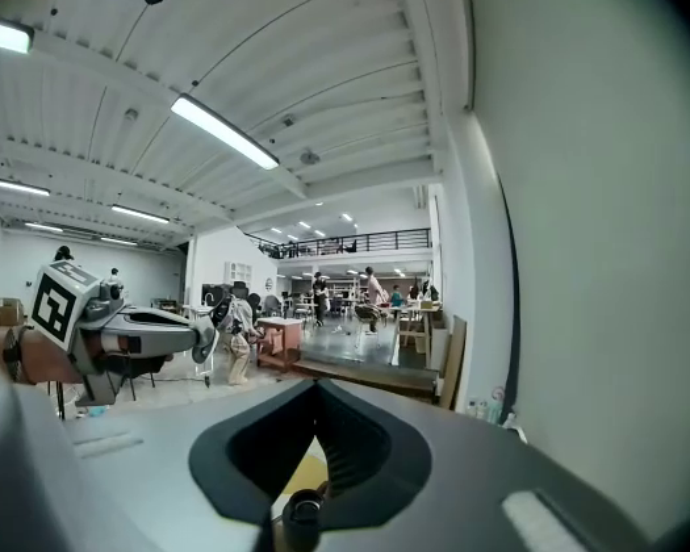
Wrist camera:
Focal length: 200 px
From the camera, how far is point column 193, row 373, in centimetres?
About 215.0 cm

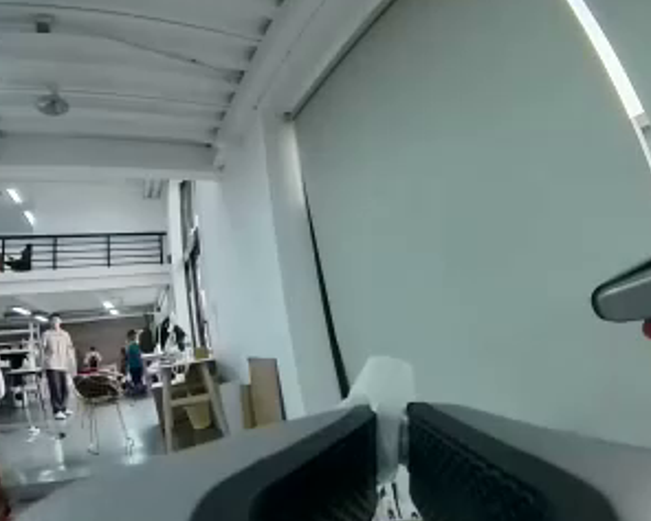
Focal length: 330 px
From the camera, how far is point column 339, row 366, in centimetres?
About 194.9 cm

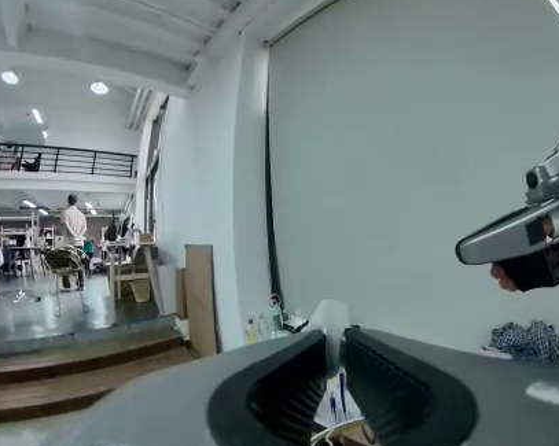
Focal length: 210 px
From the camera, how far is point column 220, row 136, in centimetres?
About 141.3 cm

